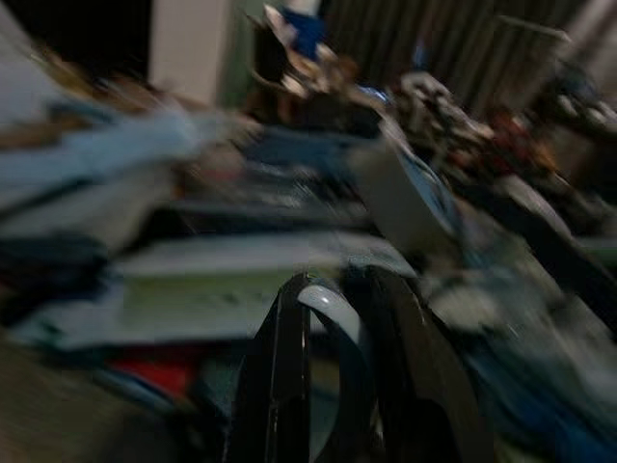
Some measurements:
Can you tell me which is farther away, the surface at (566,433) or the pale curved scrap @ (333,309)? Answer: The surface at (566,433).
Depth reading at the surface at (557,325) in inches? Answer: 8.7 inches.
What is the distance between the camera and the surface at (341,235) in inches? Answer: 10.1 inches.
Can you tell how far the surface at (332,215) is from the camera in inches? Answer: 10.7 inches.
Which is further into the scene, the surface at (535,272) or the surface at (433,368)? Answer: The surface at (535,272).
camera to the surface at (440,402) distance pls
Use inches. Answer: 2.5 inches.
